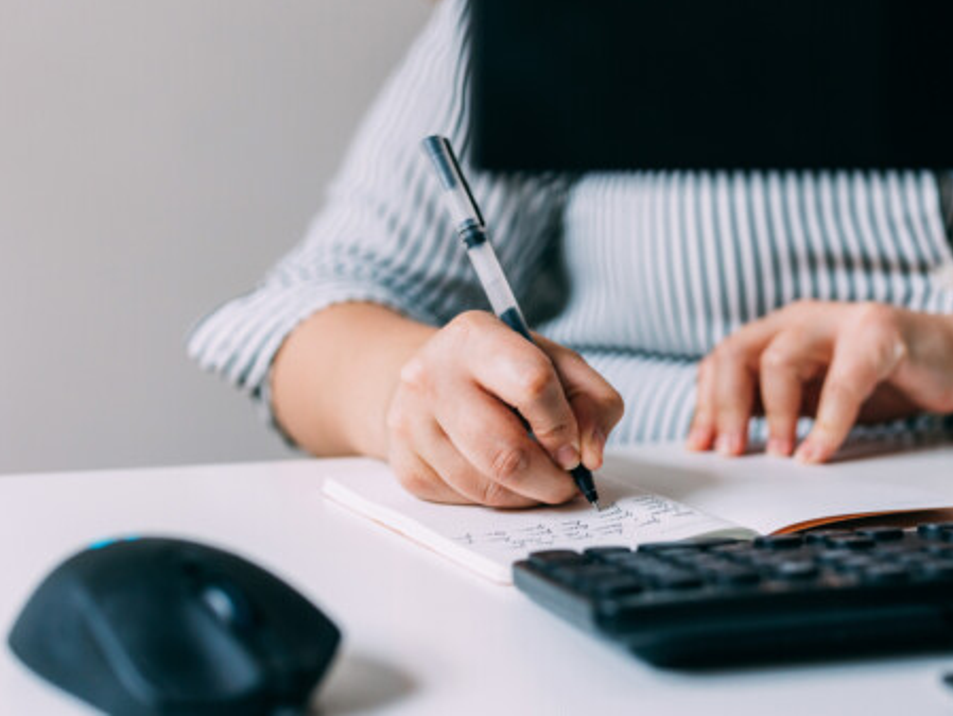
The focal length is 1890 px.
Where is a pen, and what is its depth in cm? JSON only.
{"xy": [487, 258], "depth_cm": 64.2}
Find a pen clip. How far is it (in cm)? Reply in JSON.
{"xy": [451, 171], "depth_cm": 63.3}
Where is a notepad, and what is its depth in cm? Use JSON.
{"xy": [635, 504], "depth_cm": 62.0}
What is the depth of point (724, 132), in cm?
50.8
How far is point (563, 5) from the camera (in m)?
0.496
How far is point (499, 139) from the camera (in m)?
0.503
